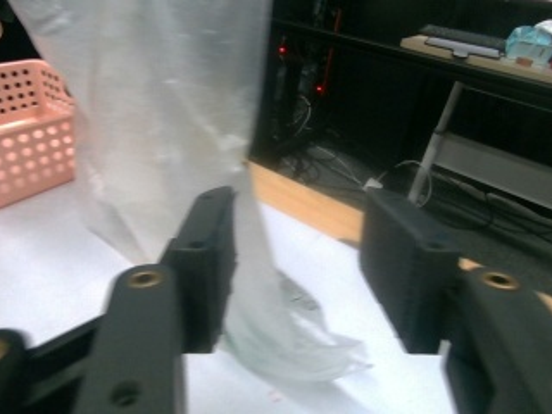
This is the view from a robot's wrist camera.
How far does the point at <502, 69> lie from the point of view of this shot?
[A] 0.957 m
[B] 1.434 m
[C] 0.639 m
A
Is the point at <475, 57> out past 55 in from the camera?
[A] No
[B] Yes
A
